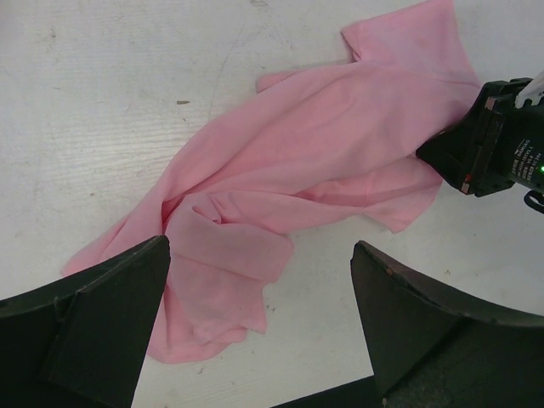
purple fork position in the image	Not in the image.
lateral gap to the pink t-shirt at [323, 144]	Right by 55 millimetres.
